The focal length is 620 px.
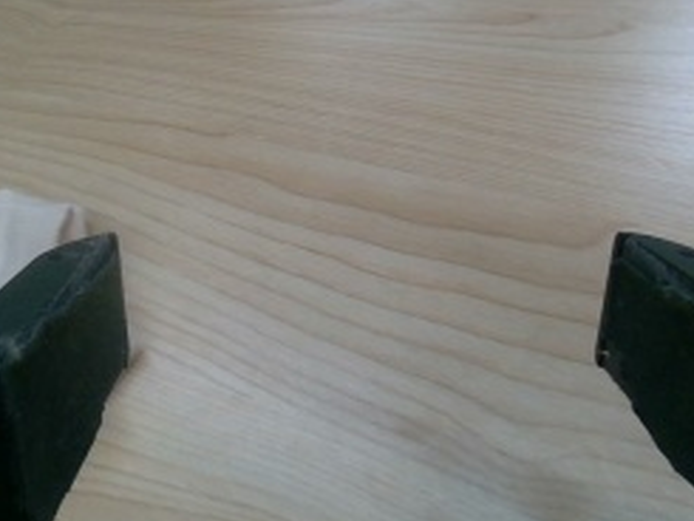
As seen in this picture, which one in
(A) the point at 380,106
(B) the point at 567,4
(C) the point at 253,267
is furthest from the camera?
(B) the point at 567,4

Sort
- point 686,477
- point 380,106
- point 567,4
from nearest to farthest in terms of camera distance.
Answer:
point 686,477, point 380,106, point 567,4

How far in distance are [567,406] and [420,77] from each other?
13.1 cm

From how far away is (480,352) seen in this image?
15.5cm

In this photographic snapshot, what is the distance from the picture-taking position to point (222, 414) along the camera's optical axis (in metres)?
0.153

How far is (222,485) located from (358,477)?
0.103ft

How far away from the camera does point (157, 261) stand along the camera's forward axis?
0.188 metres

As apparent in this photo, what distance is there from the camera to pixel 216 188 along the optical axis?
20.4cm

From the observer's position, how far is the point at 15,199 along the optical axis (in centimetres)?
19.3

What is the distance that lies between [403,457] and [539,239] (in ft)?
0.235

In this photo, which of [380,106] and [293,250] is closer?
[293,250]

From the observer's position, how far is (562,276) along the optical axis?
16.5 centimetres

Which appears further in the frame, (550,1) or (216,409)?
(550,1)

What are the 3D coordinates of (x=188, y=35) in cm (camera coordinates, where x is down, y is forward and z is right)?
(-10.1, 26.9, -7.1)

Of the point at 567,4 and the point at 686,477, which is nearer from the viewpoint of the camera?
the point at 686,477

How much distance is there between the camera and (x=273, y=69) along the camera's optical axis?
0.242m

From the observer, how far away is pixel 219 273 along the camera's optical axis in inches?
7.13

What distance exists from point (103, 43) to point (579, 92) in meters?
0.207

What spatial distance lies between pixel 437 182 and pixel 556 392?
7.4 cm

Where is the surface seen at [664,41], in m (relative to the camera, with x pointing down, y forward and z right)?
(-0.077, 0.218, 0.111)

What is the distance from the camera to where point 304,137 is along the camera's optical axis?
0.700 ft

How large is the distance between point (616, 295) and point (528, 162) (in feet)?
0.346

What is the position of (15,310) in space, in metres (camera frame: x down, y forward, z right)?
(0.006, 0.072, -0.040)
